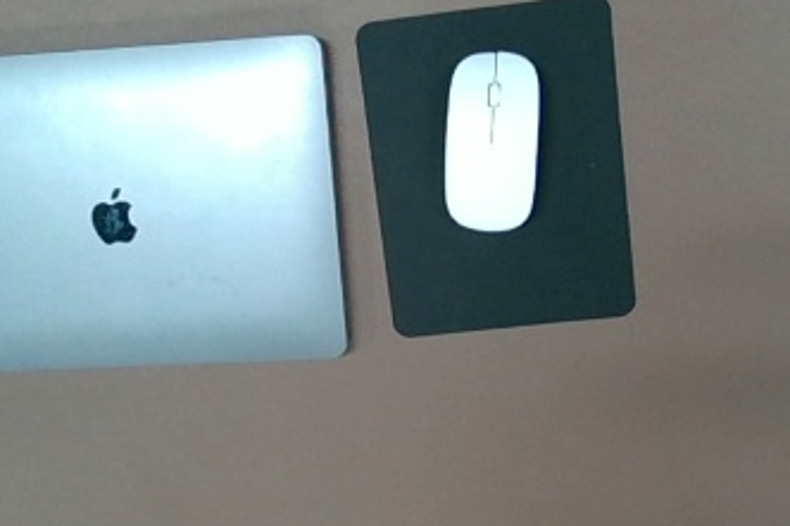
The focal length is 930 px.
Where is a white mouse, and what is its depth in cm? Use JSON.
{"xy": [496, 89], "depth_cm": 57.8}
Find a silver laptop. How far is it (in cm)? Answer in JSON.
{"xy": [110, 205], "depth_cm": 61.9}
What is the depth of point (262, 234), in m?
0.62
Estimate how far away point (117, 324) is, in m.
0.64
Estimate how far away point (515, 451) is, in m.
0.64
